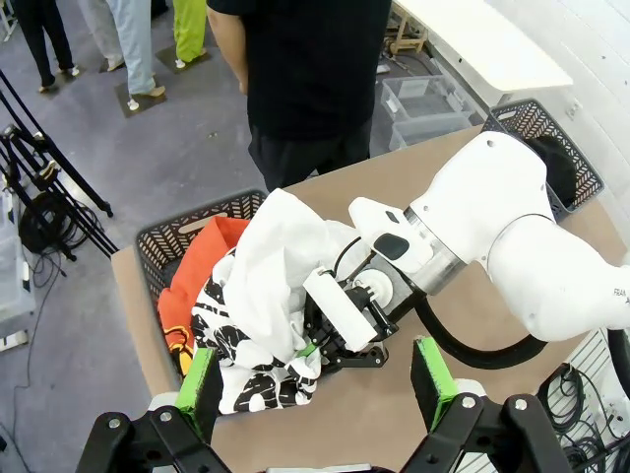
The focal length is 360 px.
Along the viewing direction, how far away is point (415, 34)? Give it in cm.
235.4 centimetres

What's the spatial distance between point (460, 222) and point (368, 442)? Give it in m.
0.398 metres

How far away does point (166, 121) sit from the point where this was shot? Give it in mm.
1883 millimetres

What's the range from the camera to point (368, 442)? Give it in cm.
50.3 centimetres

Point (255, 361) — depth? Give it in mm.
394 millimetres

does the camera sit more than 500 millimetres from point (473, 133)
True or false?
True

